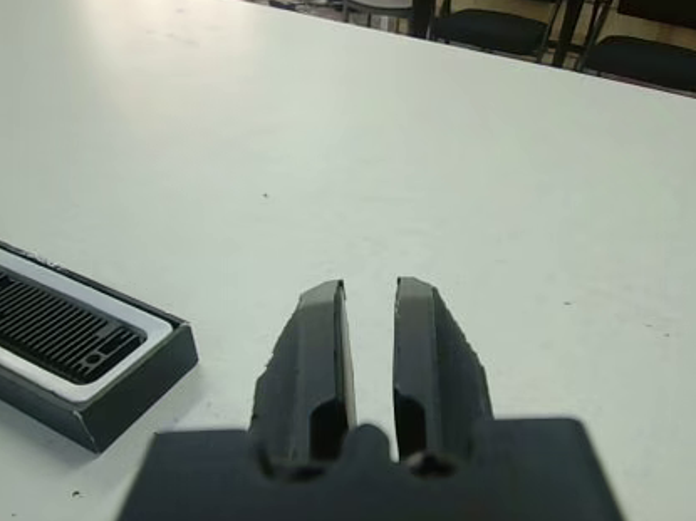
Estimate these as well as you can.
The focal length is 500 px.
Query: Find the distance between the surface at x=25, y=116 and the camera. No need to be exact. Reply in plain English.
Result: That's 39 cm.
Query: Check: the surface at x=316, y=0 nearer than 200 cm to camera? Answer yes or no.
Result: no
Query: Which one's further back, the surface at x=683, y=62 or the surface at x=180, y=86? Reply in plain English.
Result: The surface at x=683, y=62, it's more distant.
